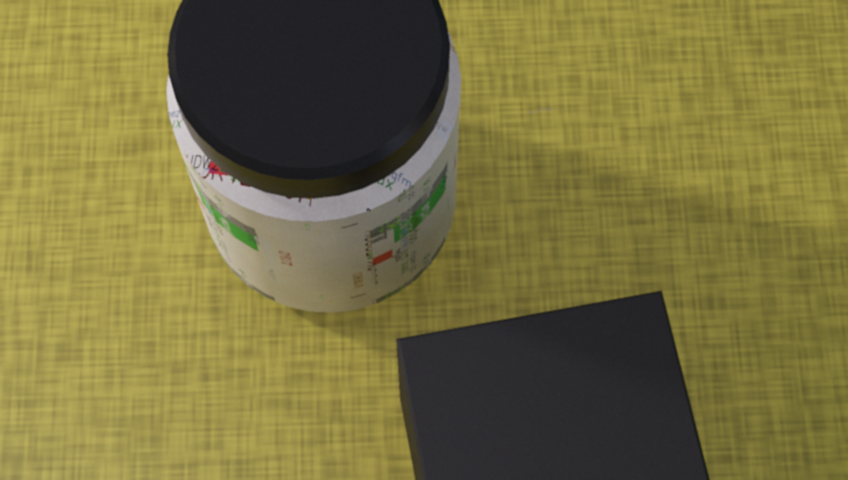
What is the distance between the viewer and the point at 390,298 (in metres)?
0.44

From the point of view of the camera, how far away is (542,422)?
370 millimetres

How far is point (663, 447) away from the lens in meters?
0.37

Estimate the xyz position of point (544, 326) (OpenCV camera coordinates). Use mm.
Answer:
(28, 20, 378)

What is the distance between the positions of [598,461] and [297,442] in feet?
0.31

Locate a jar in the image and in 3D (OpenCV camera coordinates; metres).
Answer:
[319,141], at (-0.023, -0.022, 0.354)

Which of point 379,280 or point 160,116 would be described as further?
point 160,116

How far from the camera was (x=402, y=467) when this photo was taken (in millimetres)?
424

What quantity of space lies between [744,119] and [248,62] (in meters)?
0.16

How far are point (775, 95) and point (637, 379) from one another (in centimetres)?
12.5

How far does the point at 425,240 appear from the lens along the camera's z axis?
0.41 metres

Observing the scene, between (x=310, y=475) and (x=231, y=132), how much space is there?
0.362ft

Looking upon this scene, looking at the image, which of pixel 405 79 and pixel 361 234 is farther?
pixel 361 234

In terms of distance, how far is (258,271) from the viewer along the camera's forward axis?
1.359ft

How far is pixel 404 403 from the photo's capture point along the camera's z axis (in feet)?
1.31

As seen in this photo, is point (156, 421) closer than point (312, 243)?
No

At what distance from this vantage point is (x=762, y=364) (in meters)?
0.43

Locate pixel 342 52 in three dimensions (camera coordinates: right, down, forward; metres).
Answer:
(-0.018, -0.042, 0.361)
